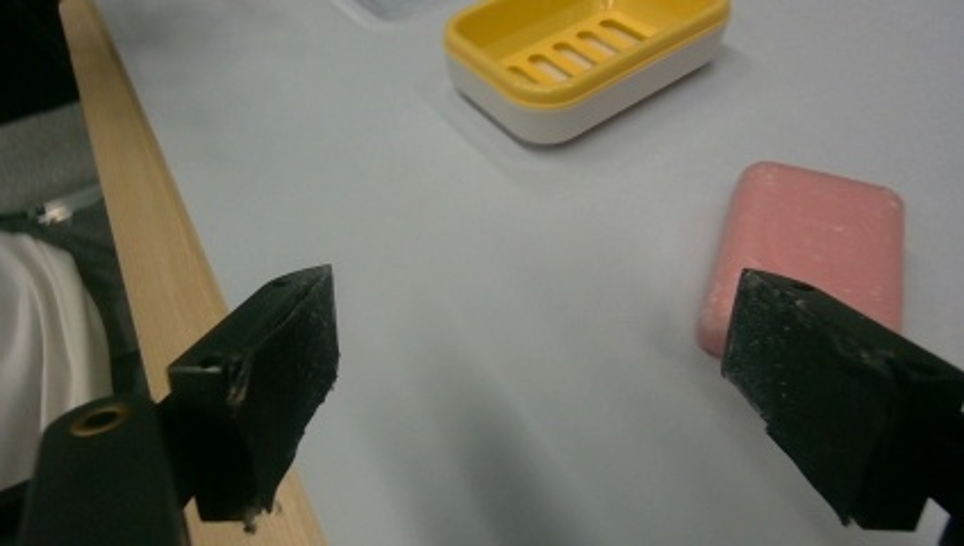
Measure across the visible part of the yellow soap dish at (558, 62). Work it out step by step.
Real size ≈ 12.1 cm
Opposite edges: (449, 71), (690, 71)
Size in the image = 690 − 449 = 241 px
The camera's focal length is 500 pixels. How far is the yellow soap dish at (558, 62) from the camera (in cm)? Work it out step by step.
Distance from the camera = focal length × real size / size in the image = 500 × 12.1 / 241 = 25.1 cm
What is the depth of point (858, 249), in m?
0.153
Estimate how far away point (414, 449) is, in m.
0.164
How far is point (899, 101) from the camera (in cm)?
23.4
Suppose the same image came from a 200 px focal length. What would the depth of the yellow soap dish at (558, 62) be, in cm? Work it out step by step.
Distance from the camera = focal length × real size / size in the image = 200 × 12.1 / 241 = 10.0 cm
